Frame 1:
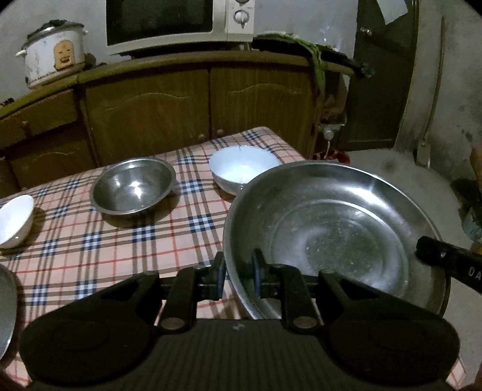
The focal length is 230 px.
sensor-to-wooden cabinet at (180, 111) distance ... 0.60 m.
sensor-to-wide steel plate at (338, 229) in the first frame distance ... 0.21 m.
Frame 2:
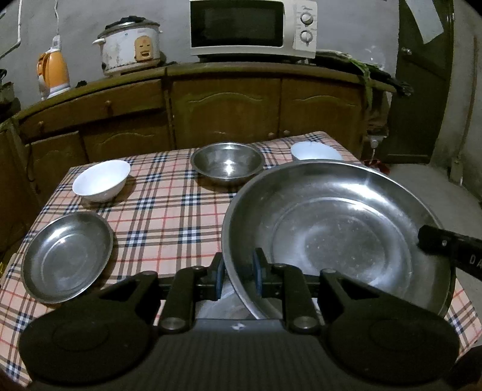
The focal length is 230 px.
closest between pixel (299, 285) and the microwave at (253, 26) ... Pixel (299, 285).
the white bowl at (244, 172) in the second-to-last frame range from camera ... 0.46 m.
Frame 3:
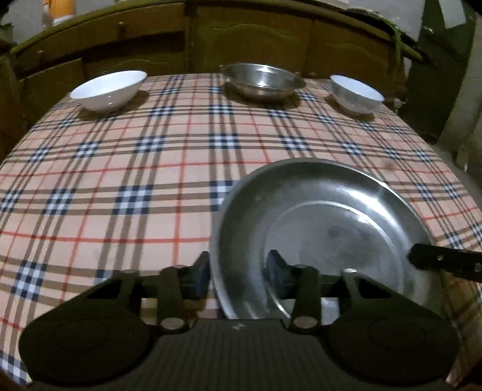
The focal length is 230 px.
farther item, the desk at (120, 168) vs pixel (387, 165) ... Pixel (387, 165).
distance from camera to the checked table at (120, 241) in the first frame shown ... 0.33 m.
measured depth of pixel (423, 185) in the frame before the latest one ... 1.36 m.
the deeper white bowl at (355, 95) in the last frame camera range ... 0.36 m.
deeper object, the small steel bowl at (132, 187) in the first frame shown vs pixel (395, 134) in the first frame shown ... Pixel (395, 134) in the first frame shown.
